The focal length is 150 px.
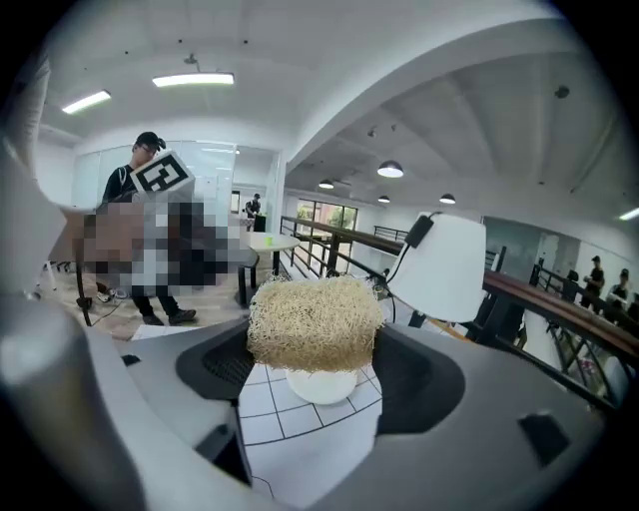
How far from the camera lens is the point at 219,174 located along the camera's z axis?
247.0 cm

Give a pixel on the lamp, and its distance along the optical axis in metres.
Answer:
(445,266), 0.209 metres

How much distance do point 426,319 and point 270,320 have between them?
2.165 ft

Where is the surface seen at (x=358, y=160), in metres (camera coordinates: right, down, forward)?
(1.420, -3.093, 4.588)

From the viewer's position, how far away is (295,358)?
0.07 meters

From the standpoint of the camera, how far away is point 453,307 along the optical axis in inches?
7.50

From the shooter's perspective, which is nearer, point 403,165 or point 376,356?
point 376,356

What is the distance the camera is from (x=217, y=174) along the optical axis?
2454 millimetres

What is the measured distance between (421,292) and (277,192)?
3.39 metres

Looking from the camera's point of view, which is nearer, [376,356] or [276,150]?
[376,356]

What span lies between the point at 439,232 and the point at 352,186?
6.00 m

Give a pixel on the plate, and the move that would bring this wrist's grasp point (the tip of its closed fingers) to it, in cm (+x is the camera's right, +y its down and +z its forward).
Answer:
[321,385], offset (1.7, 22.3, 14.2)

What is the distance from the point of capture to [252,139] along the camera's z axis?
2.46 meters

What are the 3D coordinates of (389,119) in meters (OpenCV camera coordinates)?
(1.499, -2.721, 2.343)

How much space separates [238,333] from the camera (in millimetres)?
66

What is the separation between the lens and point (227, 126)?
2187 mm

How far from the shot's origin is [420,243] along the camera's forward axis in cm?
24.2

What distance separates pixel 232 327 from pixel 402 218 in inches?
278.70

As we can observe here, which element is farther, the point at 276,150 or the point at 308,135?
the point at 276,150
